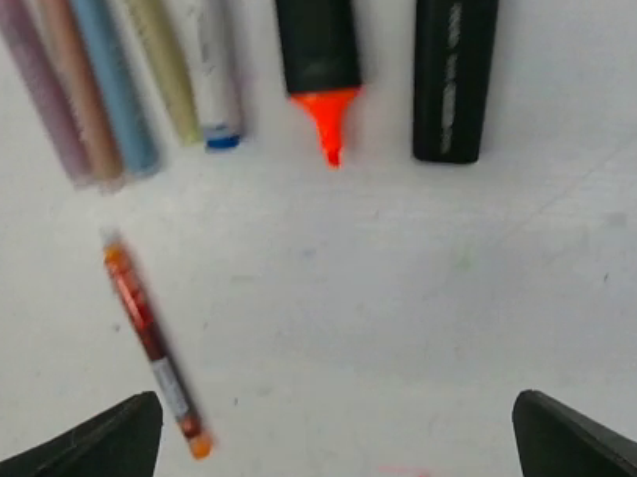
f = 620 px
Q: How much further away from here is pixel (287, 152) than pixel (598, 437)? Give it in cm.
A: around 13.6 centimetres
Q: What's the range from the camera to pixel (133, 200)? Give it in cm.
A: around 26.3 centimetres
Q: Estimate the distance from the camera to pixel (276, 296). Give it in cm.
A: around 26.5 centimetres
Q: Please tell me the depth of pixel (304, 460) as seen from the camera. Give it in cm.
A: around 29.6 centimetres
Q: Camera distance of pixel (149, 260)? Give it in cm.
A: around 27.2 centimetres
